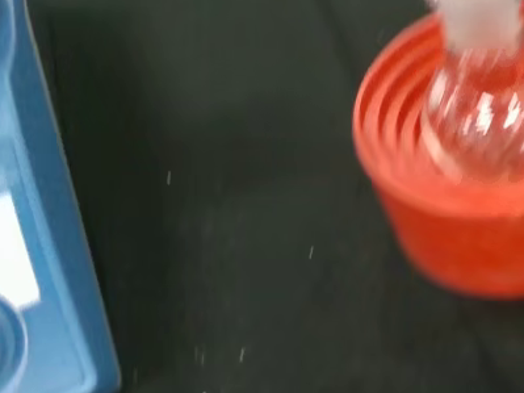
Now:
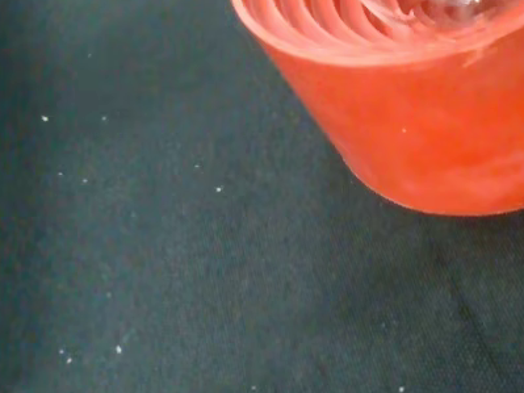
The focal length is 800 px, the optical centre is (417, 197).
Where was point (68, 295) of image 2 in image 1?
[200, 314]
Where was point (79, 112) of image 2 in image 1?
[197, 177]
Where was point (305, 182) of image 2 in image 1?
[374, 255]
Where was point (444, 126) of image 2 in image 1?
[489, 244]
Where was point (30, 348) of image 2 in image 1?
[173, 350]
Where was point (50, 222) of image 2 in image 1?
[180, 259]
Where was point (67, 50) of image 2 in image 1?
[183, 125]
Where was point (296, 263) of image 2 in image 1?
[369, 312]
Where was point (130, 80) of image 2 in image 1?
[237, 159]
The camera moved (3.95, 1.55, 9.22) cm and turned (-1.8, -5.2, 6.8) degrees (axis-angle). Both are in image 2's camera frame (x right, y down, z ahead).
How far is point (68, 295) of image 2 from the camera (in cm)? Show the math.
Same point in image 1: (200, 314)
Lens distortion: small
Without the rotation = (200, 314) rotated by (1.8, 5.2, -6.8) degrees = (290, 306)
Disparity in x = 290 − 68 = 222 px
Pixels from centre = 290 − 417 = -127 px
Depth = (focal length × move right − pixels from centre × move ahead) ÷ disparity = (800 × 3.95 − (-127) × 9.22) ÷ 222 = (3160 − (-1170.94)) ÷ 222 = 4330.94 ÷ 222 = 19.5 cm
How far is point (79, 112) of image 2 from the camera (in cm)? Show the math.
Same point in image 1: (197, 177)
Lens distortion: small
Without the rotation = (197, 177) rotated by (1.8, 5.2, -6.8) degrees = (271, 174)
Disparity in x = 271 − 79 = 192 px
Pixels from centre = 271 − 417 = -146 px
Depth = (focal length × move right − pixels from centre × move ahead) ÷ disparity = (800 × 3.95 − (-146) × 9.22) ÷ 192 = (3160 − (-1346.12)) ÷ 192 = 4506.12 ÷ 192 = 23.5 cm
